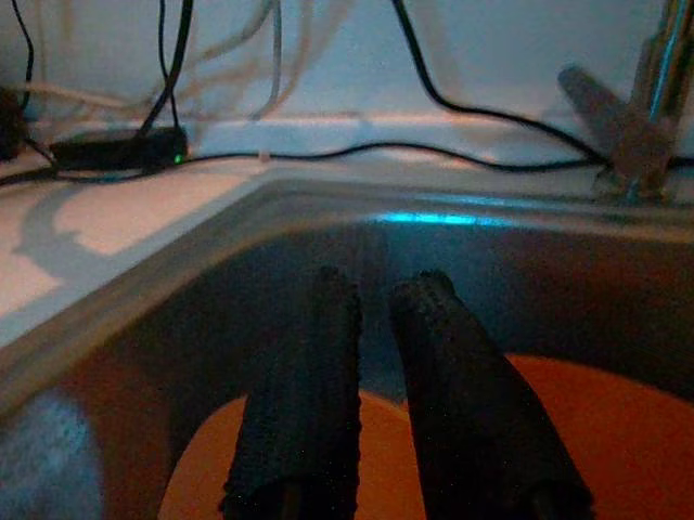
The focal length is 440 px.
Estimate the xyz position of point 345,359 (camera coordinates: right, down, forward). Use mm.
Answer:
(0, 17, 69)

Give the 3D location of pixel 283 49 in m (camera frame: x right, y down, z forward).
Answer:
(-0.056, -0.180, 0.374)

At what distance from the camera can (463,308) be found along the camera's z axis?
0.081m

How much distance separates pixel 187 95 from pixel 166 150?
0.062 meters

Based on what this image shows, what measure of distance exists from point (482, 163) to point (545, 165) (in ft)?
0.147

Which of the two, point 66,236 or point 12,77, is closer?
point 66,236

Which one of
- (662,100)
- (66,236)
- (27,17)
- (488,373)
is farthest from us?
(27,17)

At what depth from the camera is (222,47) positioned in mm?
397

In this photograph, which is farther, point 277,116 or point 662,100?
point 277,116

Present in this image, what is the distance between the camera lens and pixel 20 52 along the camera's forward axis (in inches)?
20.13

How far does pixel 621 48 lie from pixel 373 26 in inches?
6.84

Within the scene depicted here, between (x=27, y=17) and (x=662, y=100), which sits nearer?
(x=662, y=100)

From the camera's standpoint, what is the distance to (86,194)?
38.9cm

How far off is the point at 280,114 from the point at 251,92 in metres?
0.036

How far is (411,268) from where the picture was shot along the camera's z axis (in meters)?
0.297

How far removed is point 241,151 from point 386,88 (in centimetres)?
15.9

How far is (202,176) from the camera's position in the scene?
391 mm

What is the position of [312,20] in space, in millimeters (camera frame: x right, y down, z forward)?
(-29, -195, 353)

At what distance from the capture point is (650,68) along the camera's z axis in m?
0.245

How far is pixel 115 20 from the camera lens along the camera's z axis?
0.433m

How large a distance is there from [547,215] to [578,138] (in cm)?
7.7

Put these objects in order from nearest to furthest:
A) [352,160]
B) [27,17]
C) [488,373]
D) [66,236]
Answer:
[488,373]
[66,236]
[352,160]
[27,17]

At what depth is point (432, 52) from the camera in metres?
0.325
